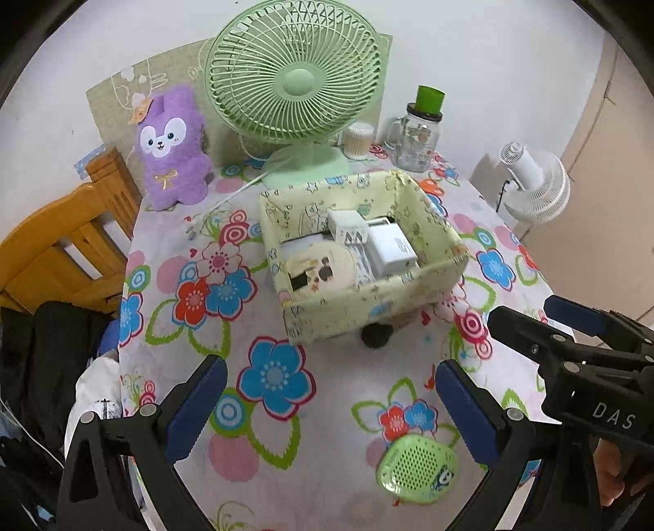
the point at (x=425, y=417) depth from viewpoint (inches)	9.3
range to the point at (x=412, y=253) (inches)	11.0
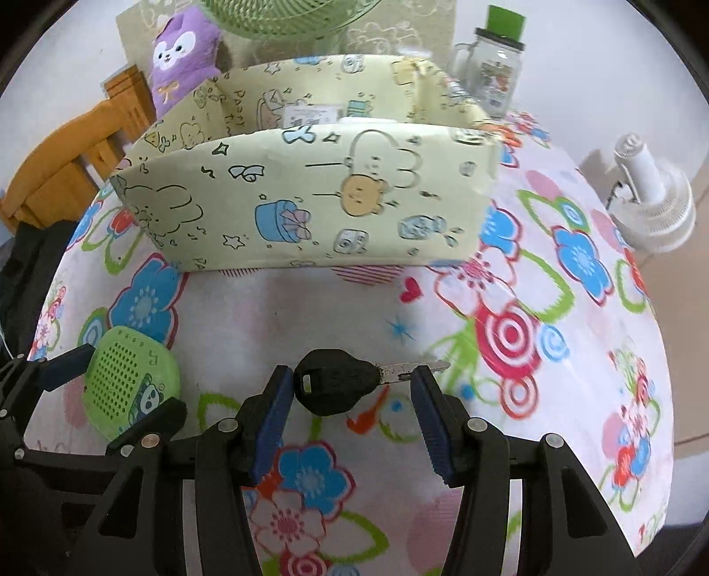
the point at (x=373, y=461) depth from viewpoint (inches)	4.8
range to the point at (x=528, y=183) (inches)	8.8
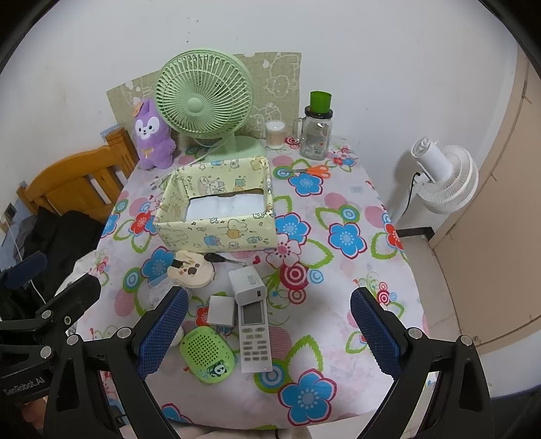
the point at (x=349, y=318) depth from viewpoint (inches)	11.6
range to the point at (x=346, y=107) (inches)	21.2
